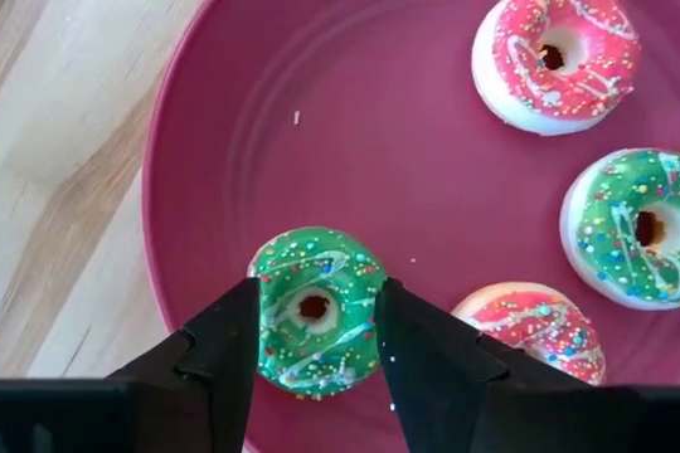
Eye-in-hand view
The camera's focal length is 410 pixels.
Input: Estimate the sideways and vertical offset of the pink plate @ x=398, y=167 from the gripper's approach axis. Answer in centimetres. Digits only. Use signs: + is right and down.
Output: [2.7, -2.8]
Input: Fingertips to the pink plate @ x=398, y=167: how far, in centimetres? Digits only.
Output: 5.6
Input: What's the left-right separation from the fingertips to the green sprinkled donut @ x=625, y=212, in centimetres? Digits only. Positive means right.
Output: 8.9
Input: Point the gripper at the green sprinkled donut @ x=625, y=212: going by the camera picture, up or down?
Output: up
